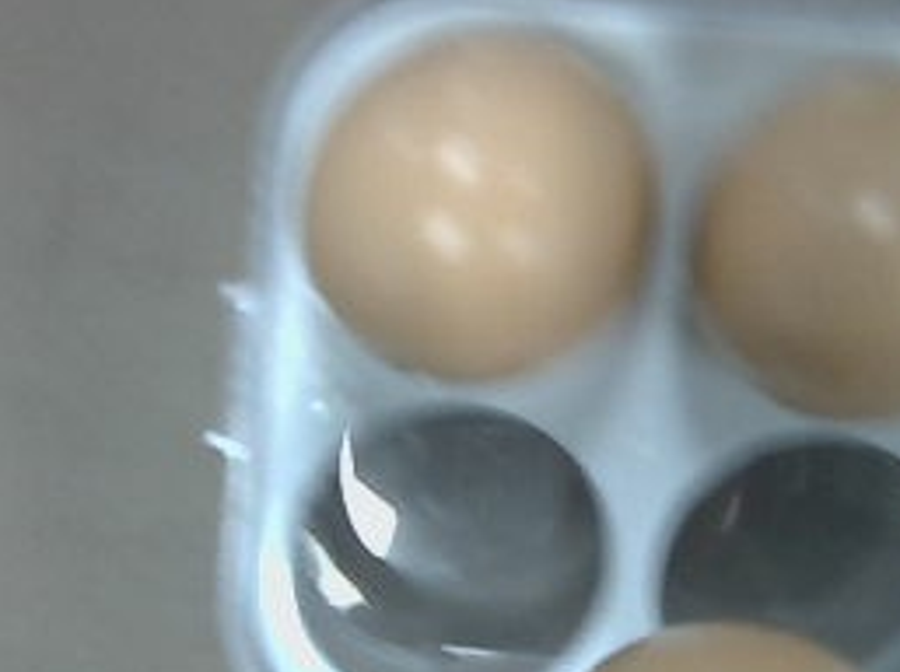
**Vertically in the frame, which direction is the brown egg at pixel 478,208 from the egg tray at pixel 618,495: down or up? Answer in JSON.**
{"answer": "up"}

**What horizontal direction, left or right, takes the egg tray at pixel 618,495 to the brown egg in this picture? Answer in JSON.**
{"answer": "left"}

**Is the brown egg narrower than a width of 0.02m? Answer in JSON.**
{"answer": false}

